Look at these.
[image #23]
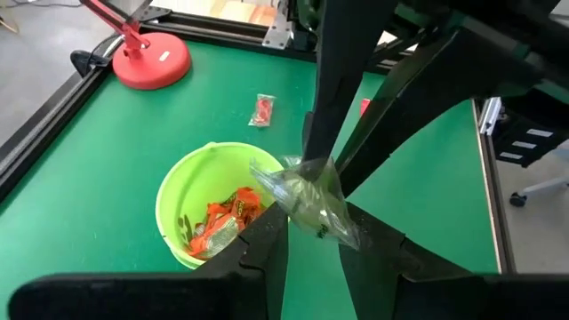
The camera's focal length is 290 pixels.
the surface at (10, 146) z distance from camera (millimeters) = 1480
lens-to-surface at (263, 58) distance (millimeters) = 610
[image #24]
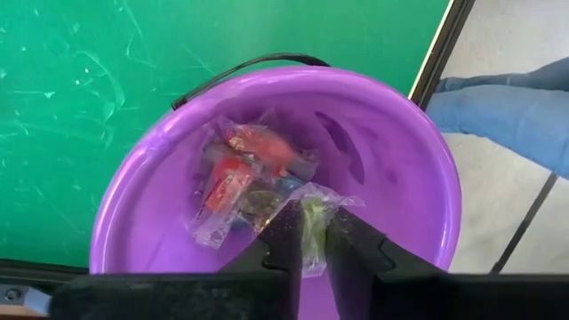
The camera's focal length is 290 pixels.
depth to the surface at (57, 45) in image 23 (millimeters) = 1920
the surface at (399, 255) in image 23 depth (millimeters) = 65
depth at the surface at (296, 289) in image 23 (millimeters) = 371
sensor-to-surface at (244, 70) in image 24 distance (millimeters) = 224
